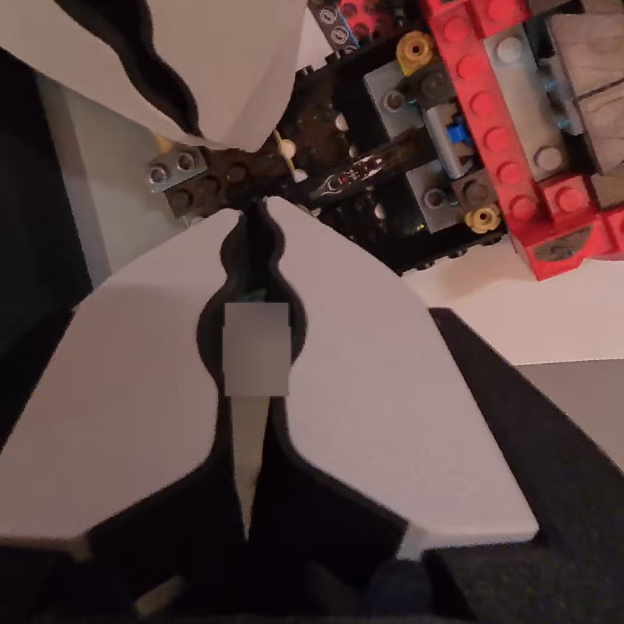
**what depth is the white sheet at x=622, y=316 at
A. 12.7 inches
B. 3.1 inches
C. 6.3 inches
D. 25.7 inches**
C.

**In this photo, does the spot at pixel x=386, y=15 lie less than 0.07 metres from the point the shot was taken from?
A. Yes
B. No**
B.

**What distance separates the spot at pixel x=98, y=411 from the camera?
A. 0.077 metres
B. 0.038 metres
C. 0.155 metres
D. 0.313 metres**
A.

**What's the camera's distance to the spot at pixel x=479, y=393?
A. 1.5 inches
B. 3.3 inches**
B.

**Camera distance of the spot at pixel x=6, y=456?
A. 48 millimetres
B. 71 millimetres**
B.

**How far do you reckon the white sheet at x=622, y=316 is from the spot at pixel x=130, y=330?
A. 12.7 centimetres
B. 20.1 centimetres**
A.

